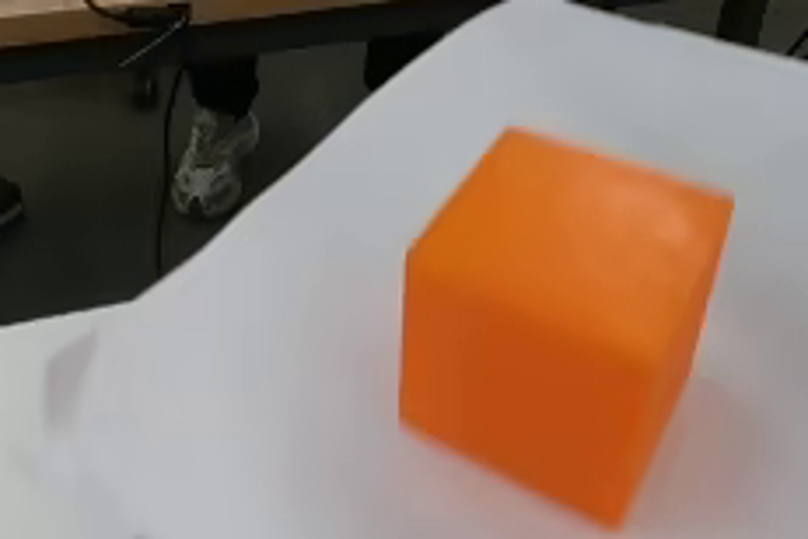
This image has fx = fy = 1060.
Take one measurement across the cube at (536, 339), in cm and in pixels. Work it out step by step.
Actual size ≈ 5.5 cm
Endpoints: (481, 463), (618, 160)
Size in pixels = √((618 - 481)² + (463 - 160)²) = 333 px
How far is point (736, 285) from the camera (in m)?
0.211
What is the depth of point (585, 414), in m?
0.158
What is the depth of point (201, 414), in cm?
18.8
